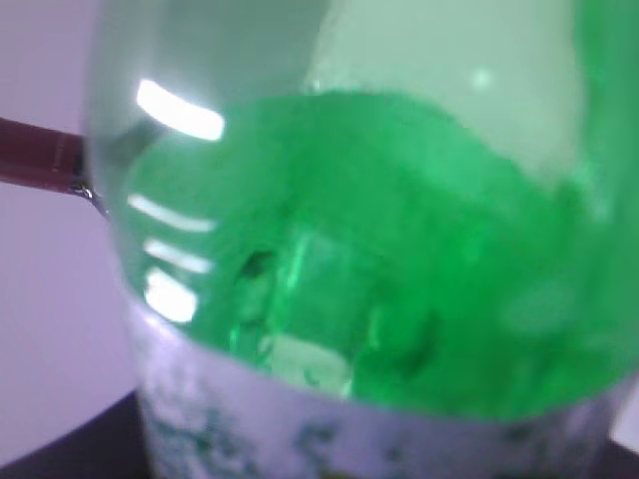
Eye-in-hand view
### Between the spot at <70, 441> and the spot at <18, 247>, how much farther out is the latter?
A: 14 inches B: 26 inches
A

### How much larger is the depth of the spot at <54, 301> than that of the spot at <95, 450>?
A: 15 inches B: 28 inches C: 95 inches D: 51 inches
A

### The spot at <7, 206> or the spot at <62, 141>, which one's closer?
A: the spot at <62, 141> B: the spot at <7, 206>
A

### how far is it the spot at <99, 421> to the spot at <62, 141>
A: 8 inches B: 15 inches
A

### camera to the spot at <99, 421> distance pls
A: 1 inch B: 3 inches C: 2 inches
B

